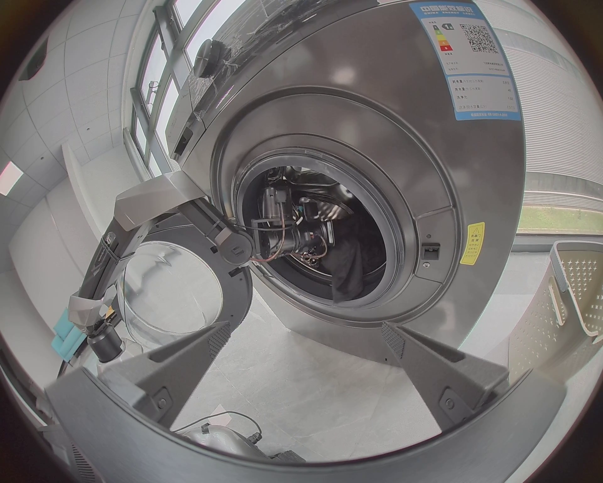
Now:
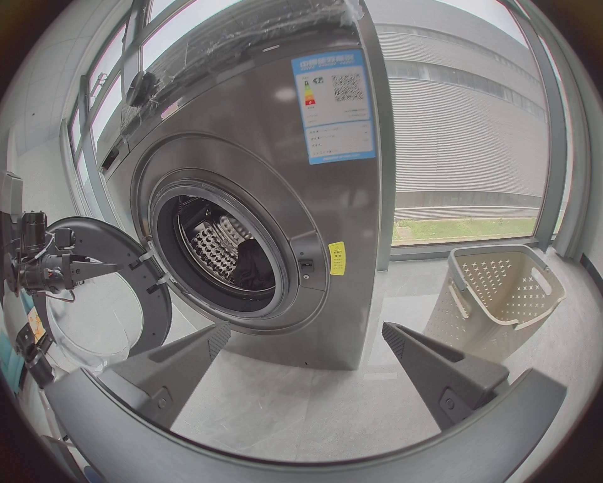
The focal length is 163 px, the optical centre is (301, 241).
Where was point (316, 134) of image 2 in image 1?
[460, 84]
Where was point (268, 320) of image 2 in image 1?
[362, 311]
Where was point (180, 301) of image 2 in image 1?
[262, 285]
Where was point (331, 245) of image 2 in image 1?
[470, 226]
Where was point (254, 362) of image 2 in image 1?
[328, 349]
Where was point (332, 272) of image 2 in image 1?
[462, 260]
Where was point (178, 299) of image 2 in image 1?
[261, 283]
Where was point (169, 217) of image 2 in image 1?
[255, 198]
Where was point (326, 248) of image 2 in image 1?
[463, 229]
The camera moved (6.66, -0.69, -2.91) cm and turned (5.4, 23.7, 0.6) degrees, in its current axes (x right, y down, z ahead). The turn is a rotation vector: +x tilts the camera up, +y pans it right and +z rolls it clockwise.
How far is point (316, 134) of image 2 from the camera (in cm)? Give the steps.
In image 1: (460, 84)
Lens distortion: too large to triangulate
Depth by eye ≈ 13.9 cm
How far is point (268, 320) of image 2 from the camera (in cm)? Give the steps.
In image 1: (362, 311)
Lens distortion: too large to triangulate
Depth by eye ≈ 33.9 cm
